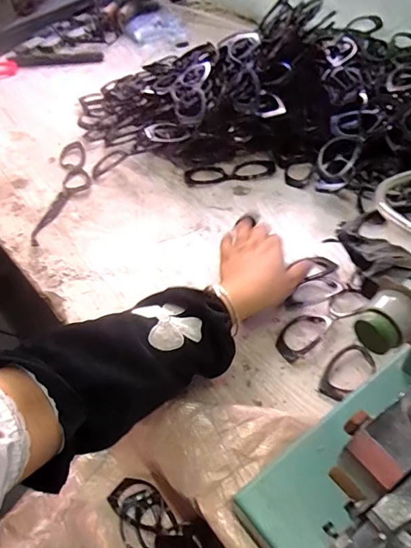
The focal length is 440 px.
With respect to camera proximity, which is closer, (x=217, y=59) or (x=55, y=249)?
(x=55, y=249)

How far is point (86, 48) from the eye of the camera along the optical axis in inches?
43.49

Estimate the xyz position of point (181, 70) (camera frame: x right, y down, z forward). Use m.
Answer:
(-0.042, -0.346, 0.795)

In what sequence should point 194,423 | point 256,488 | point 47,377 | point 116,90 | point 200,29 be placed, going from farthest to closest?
point 200,29 → point 116,90 → point 194,423 → point 256,488 → point 47,377

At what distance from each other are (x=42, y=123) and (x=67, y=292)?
0.48m

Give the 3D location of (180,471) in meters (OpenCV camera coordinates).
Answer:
(-0.025, 0.199, 0.417)

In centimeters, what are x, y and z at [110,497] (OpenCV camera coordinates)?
(-11.3, 26.6, 49.0)

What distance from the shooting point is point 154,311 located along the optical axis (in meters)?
0.41

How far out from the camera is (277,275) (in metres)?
0.51

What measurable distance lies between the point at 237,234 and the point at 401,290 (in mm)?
380

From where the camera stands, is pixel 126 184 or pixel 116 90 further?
pixel 116 90

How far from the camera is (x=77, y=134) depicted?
2.871 feet

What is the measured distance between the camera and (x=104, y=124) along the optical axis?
0.87 metres

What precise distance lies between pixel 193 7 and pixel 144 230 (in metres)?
0.87

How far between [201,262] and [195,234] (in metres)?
0.05

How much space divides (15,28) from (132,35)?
0.28 m

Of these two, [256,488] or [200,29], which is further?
[200,29]

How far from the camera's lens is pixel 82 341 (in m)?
0.34

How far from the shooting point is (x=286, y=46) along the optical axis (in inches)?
29.39

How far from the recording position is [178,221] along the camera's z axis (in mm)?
691

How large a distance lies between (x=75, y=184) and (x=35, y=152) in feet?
0.49

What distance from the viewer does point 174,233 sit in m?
0.67

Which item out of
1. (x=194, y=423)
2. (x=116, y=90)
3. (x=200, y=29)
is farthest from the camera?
(x=200, y=29)
